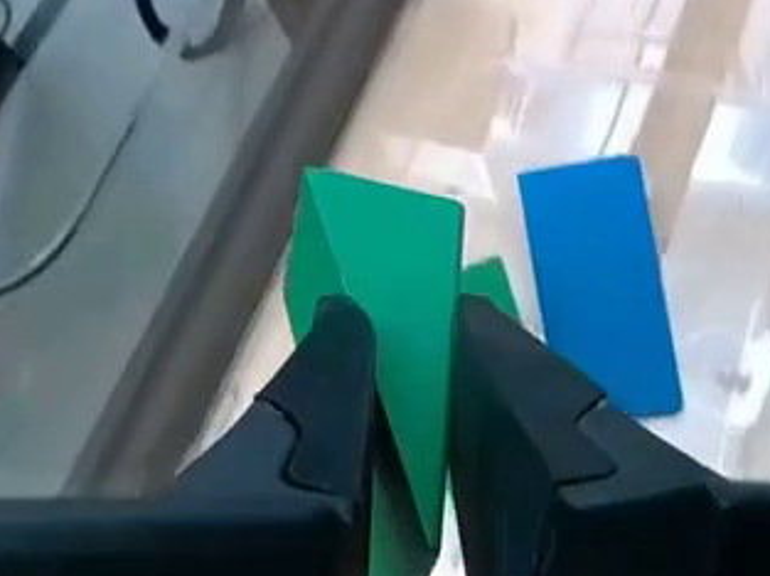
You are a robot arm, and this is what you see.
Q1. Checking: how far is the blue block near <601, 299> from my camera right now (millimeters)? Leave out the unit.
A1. 198

